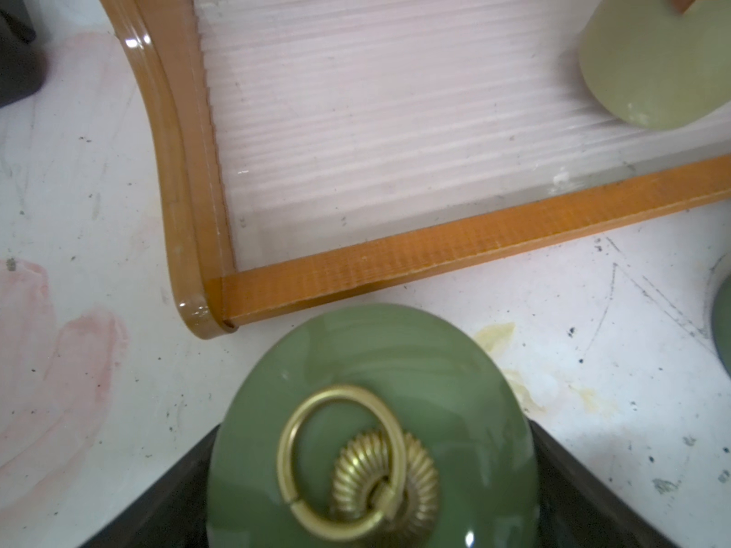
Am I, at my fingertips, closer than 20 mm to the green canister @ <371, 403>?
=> nope
